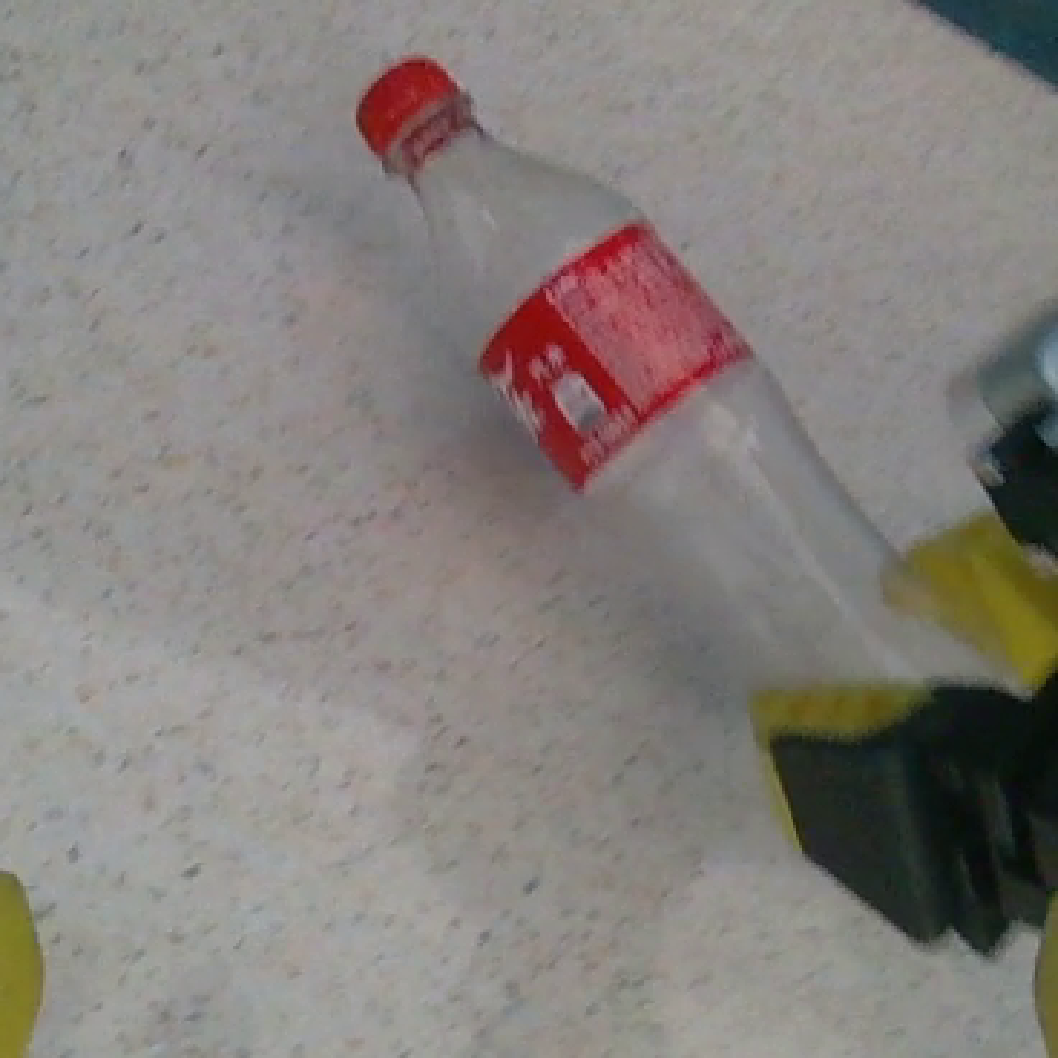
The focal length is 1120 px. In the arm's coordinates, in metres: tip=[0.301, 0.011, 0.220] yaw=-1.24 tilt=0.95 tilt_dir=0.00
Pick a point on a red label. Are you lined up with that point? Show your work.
Red label: at (610, 357)
Going straight down, the gripper lands at: (182, 979)
Gap right in the picture ≈ 0.071 m
Gap up in the picture ≈ 0.139 m
Picture right, in the arm's axes = (cos(yaw), sin(yaw)) = (cos(-1.24), sin(-1.24)) = (0.325, -0.946)
Picture up, in the arm's axes = (-sin(yaw), cos(yaw)) = (0.946, 0.325)
Move = gap right × picture right + gap up × picture up = 0.071 × (0.325, -0.946) + 0.139 × (0.946, 0.325) = (0.155, -0.022) m
Target = tip + move = (0.301, 0.011) + (0.155, -0.022) = (0.456, -0.011) m
Distance to move = √(0.155² + (-0.022)²) = 0.157 m
Lined up (within 0.02 m)? 0.157 ≥ 0.02, so no
